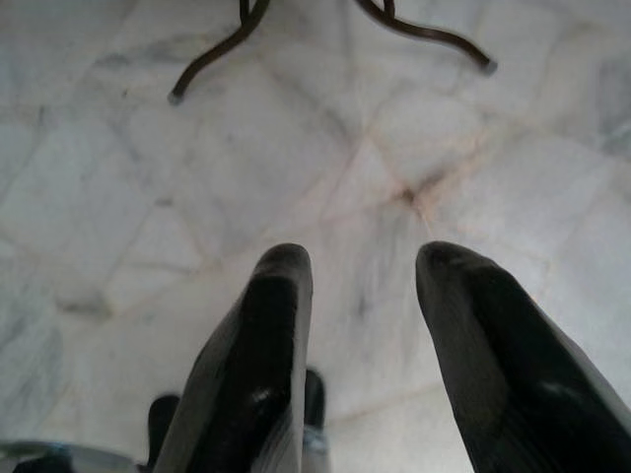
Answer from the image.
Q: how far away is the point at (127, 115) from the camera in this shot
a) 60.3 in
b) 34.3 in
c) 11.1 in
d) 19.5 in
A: b) 34.3 in
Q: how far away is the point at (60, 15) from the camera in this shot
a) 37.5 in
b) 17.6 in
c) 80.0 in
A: a) 37.5 in
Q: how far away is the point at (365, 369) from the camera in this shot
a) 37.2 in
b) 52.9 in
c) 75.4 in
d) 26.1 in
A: d) 26.1 in
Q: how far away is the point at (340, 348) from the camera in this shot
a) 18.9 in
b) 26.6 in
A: b) 26.6 in
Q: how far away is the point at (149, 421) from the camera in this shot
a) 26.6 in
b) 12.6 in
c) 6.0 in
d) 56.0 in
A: a) 26.6 in
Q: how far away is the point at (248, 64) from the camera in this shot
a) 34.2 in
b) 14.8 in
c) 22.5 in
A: a) 34.2 in
